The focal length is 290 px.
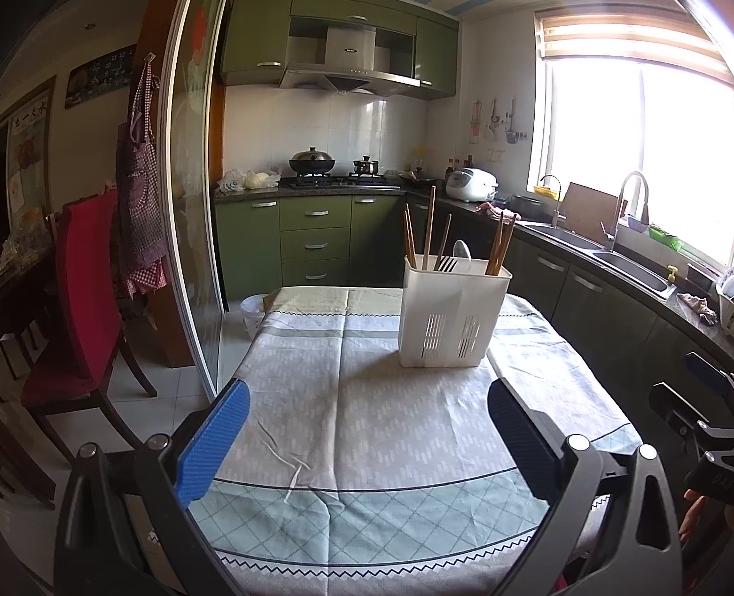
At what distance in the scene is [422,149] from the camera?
2294 mm

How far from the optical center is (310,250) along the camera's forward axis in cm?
185.9

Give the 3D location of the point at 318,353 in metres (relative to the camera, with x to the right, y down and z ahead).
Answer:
(-0.076, 0.086, 0.441)

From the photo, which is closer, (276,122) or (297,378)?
(297,378)

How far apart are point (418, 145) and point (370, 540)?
8.792 feet

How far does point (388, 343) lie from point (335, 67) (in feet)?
6.018

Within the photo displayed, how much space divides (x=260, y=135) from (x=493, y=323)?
7.070 feet

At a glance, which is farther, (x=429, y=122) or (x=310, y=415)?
(x=429, y=122)

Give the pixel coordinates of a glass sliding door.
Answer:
(193, 205)

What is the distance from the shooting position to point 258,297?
170.1 centimetres

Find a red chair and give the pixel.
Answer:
(83, 295)

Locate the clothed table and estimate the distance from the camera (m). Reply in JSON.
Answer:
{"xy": [351, 417], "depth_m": 0.333}

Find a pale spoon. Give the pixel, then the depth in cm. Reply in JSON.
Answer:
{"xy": [462, 252], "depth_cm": 39.9}

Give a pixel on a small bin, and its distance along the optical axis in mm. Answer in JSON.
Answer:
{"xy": [252, 313], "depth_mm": 1517}

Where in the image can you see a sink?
(624, 267)

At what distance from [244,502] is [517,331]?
0.538 metres

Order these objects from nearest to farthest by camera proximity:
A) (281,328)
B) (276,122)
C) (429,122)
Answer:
(281,328)
(276,122)
(429,122)

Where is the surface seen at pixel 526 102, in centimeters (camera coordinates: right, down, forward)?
(102.9, -127.0, 134.1)

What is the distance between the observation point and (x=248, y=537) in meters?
0.180

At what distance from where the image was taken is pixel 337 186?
1.771 meters

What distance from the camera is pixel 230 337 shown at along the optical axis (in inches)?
62.46

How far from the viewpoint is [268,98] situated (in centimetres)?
171.0

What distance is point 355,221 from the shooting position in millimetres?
1869
